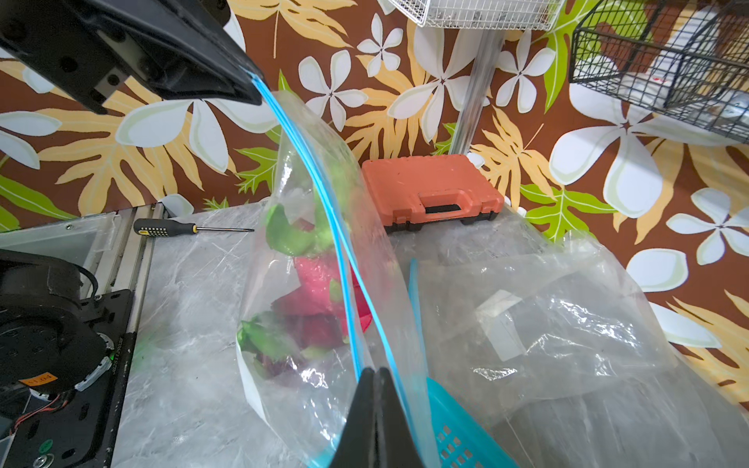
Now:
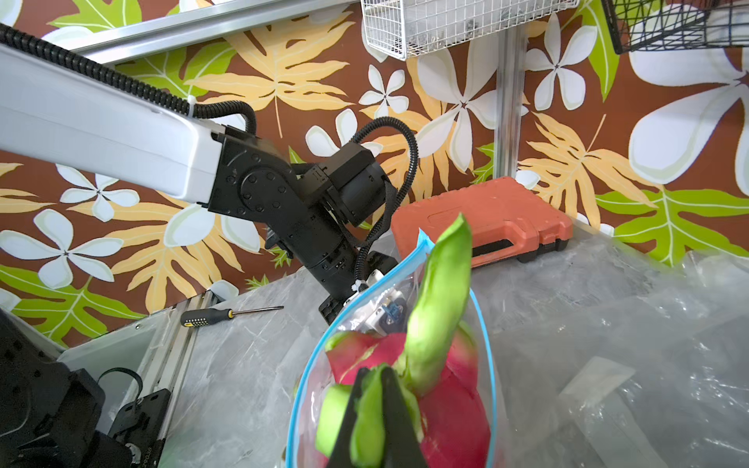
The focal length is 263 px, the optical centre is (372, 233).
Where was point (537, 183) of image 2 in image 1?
[482, 166]
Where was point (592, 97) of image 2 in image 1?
[538, 107]
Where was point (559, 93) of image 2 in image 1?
[516, 96]
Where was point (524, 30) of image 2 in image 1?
[504, 33]
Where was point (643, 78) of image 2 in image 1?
[573, 104]
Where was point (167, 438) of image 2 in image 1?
[139, 332]
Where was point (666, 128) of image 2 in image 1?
[576, 145]
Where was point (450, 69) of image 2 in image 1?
[440, 44]
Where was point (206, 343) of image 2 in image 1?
[167, 253]
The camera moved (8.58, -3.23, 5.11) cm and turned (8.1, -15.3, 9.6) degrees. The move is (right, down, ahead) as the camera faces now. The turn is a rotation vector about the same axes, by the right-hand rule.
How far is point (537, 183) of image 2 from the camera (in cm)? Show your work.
In image 1: (482, 166)
Lens distortion: small
With the camera's turn undone = (482, 166) rotated by (-8.1, 15.3, -9.6) degrees = (559, 171)
Disparity in x = 559 - 537 = 22 px
Pixels from centre = 559 - 372 = 187 px
Depth = (focal length * move right - pixels from centre * move ahead) / disparity = (263 * 8.58 - 187 * 5.11) / 22 = (2256.54 - 955.57) / 22 = 1300.97 / 22 = 59.1 cm
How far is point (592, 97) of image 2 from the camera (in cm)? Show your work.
In image 1: (538, 107)
Lens distortion: small, but non-square pixels can throw off triangulation
Estimated depth ~ 42.1 cm
